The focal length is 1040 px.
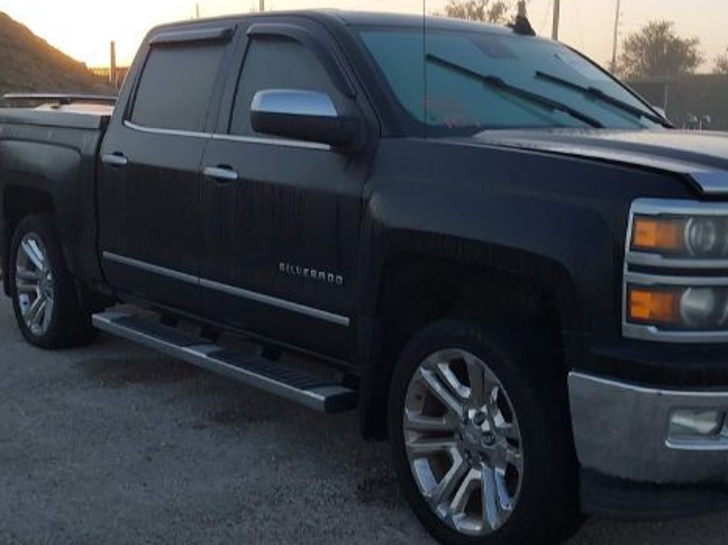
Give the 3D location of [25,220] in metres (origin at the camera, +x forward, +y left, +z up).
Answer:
(6.80, 2.16, 0.33)

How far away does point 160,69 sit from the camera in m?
5.65

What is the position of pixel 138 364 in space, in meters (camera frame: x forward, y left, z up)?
(6.46, 1.38, -0.56)

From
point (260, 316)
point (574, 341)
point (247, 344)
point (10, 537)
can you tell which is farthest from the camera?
point (247, 344)

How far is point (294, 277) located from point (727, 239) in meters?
2.00

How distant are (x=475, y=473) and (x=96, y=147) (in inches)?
130

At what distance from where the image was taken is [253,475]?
4580 millimetres

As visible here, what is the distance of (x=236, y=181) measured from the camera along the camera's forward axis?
4.78 meters

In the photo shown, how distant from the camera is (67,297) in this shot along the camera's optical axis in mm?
6500

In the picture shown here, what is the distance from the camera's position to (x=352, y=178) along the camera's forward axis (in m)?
4.13

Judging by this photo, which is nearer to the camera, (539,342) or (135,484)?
(539,342)

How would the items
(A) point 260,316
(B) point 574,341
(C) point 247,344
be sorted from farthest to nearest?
(C) point 247,344 > (A) point 260,316 > (B) point 574,341

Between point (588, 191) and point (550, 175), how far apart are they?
0.18 meters

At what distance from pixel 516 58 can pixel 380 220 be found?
1414 mm

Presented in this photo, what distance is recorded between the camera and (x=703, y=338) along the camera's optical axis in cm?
304

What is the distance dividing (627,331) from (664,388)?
0.20 metres

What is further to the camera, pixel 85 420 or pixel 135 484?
pixel 85 420

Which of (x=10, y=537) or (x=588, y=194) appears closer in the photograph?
(x=588, y=194)

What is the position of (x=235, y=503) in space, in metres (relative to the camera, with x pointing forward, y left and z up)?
(4.27, 0.52, -0.94)

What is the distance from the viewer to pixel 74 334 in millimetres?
6677

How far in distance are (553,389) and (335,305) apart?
1194 millimetres

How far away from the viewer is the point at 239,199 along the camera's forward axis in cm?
476

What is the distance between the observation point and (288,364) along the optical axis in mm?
4925
